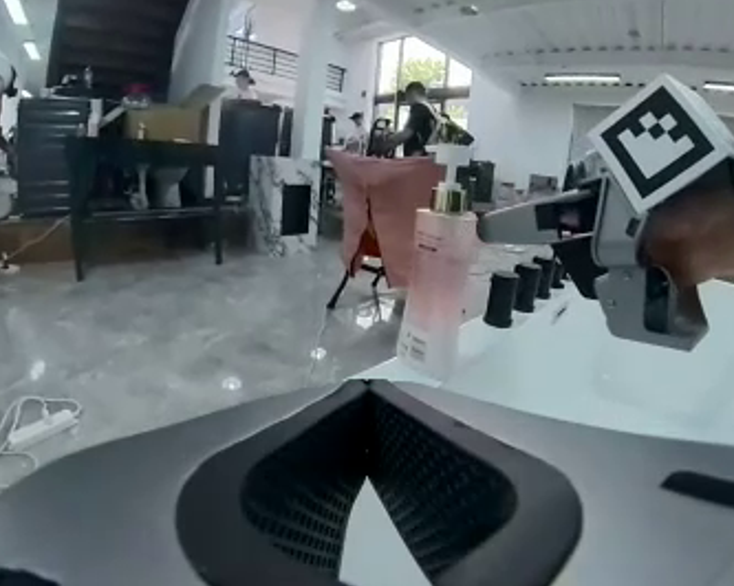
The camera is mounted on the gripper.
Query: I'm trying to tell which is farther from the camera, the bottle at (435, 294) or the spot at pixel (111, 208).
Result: The more distant is the spot at pixel (111, 208).
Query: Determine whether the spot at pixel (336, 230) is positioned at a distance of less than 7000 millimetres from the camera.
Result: yes
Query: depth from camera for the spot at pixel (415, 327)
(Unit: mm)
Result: It's about 402 millimetres away.
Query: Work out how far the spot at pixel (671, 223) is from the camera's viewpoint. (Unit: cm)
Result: Looks like 15.1 centimetres.
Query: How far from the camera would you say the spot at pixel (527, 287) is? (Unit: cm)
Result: I'd say 58.6 centimetres.
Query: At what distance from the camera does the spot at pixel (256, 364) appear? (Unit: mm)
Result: Approximately 1352 millimetres.
